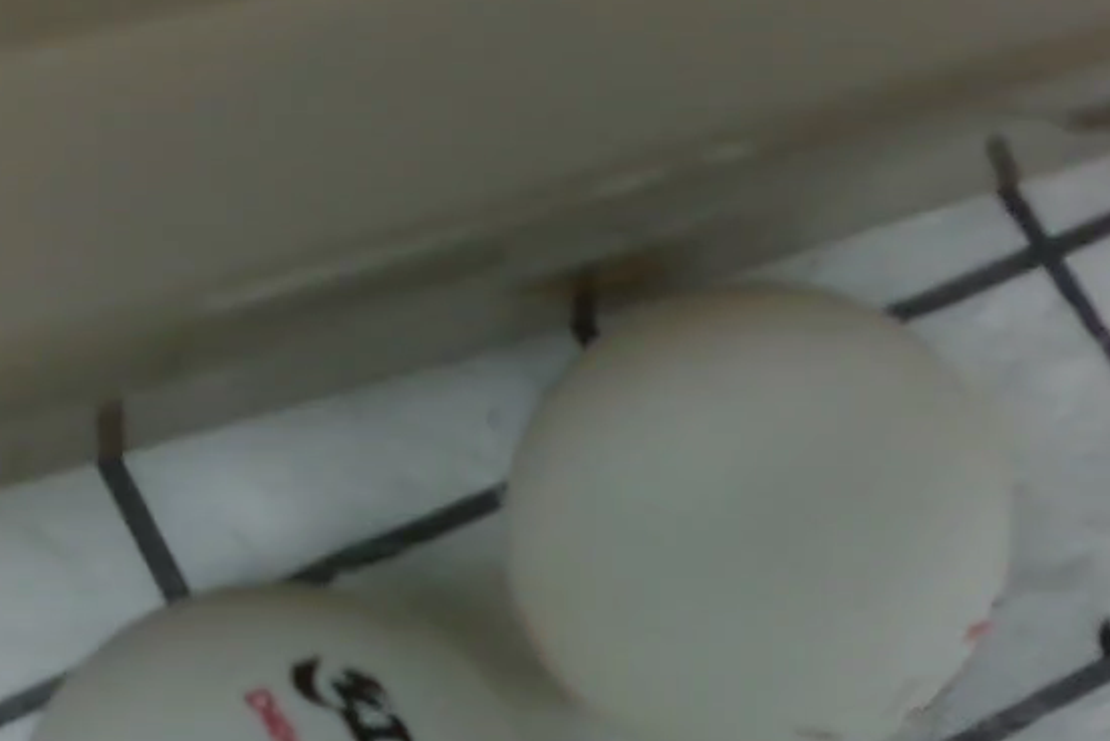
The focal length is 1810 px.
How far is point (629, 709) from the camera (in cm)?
14.3
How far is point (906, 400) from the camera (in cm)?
14.0
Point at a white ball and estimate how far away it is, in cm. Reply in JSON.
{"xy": [761, 490], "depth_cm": 13.6}
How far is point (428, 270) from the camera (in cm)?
7.8
